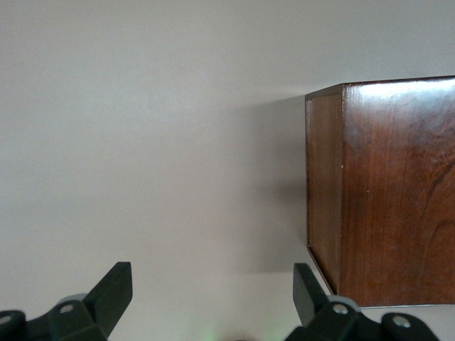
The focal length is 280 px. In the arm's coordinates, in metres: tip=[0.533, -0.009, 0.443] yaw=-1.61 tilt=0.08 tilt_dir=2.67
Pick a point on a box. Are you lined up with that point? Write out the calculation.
Box: at (391, 192)
Where the gripper would land: (232, 168)
Offset right in the picture ≈ 0.235 m
Offset up in the picture ≈ -0.008 m
Picture right, in the arm's axes = (cos(yaw), sin(yaw)) = (cos(-1.61), sin(-1.61)) = (-0.039, -0.999)
Picture up, in the arm's axes = (-sin(yaw), cos(yaw)) = (0.999, -0.039)
Move = offset right * picture right + offset up * picture up = 0.235 * (-0.039, -0.999) + (-0.008) * (0.999, -0.039) = (-0.017, -0.234) m
Goal = tip + move = (0.533, -0.009) + (-0.017, -0.234) = (0.516, -0.243) m
Distance to move = sqrt((-0.017)^2 + (-0.234)^2) = 0.235 m
Lined up (within 0.02 m)? 0.235 >= 0.02, so no
